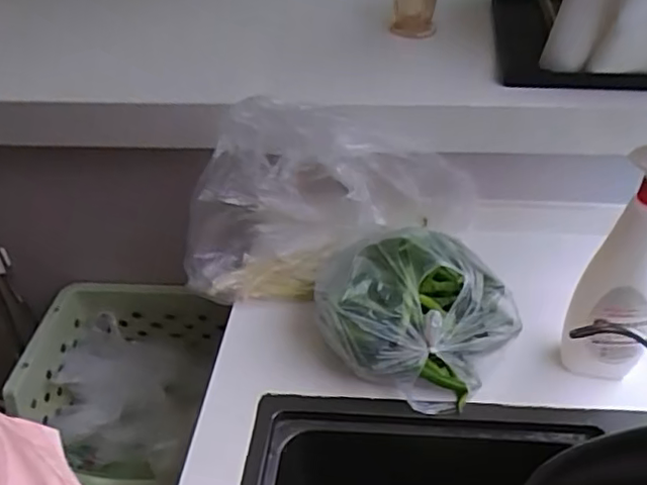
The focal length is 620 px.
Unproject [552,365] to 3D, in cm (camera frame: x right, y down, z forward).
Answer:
(28.7, 15.4, 75.2)

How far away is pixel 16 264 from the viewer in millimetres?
1087

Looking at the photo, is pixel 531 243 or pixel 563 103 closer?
pixel 563 103

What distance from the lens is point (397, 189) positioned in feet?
2.605

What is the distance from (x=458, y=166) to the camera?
0.824 meters

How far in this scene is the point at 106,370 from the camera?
3.546 feet

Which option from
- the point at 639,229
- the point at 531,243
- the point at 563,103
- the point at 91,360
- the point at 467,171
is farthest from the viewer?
the point at 91,360

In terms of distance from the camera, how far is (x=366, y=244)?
719 mm

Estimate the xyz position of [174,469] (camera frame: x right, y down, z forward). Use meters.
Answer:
(-0.227, 0.347, 0.953)

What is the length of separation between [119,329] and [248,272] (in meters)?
0.396

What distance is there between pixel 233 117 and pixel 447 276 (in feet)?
1.006

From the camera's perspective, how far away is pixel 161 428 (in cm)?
106.2

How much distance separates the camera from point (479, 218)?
0.903 meters

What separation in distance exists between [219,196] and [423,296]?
26.4 centimetres

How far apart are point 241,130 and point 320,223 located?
0.164 meters

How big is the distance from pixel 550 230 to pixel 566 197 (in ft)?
0.204

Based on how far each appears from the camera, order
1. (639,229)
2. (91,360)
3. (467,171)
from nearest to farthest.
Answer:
1. (639,229)
2. (467,171)
3. (91,360)

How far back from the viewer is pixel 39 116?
836 mm

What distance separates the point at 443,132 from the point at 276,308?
0.313 meters

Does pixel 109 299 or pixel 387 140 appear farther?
pixel 109 299

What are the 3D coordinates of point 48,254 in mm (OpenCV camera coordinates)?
(-463, 20, 1073)

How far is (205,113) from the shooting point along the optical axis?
752 mm
